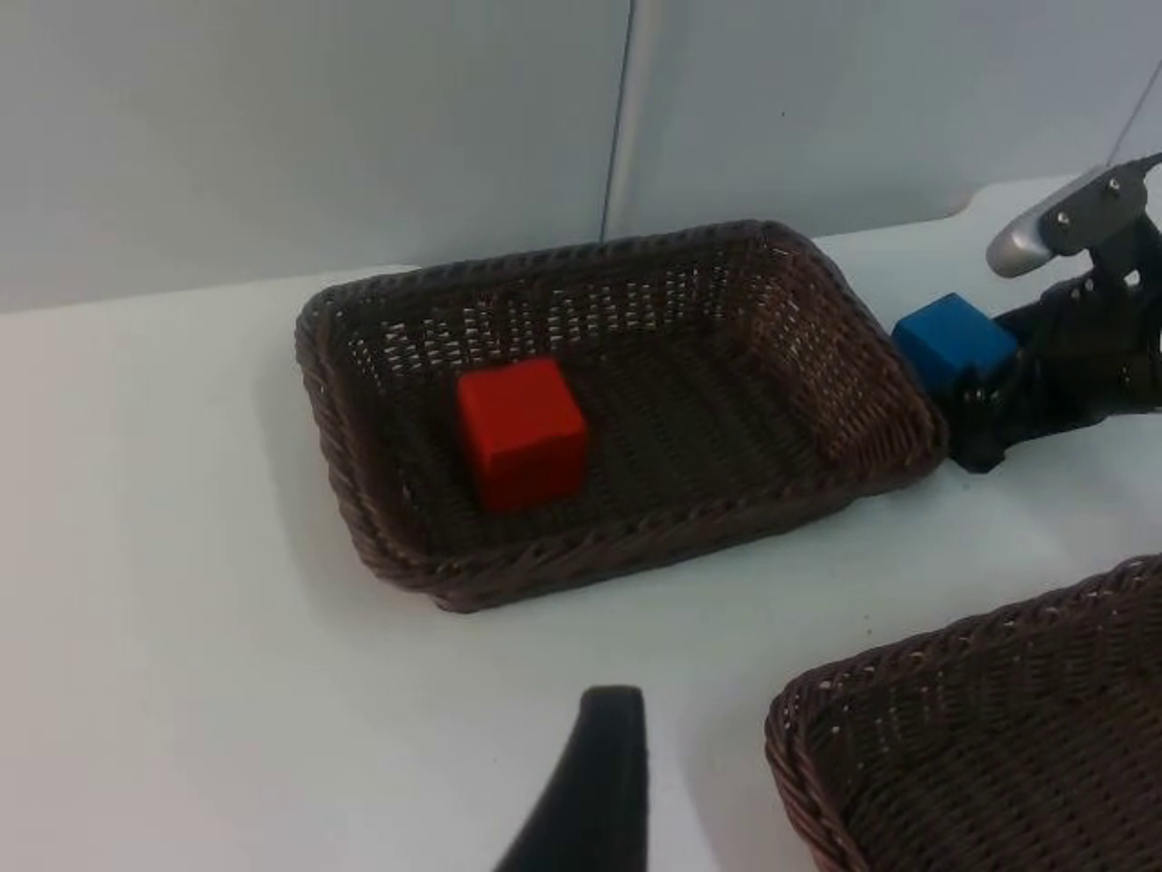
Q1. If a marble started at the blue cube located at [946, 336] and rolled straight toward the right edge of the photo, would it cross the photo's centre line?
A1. no

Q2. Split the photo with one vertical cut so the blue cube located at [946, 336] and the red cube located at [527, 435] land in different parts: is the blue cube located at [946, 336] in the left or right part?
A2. right

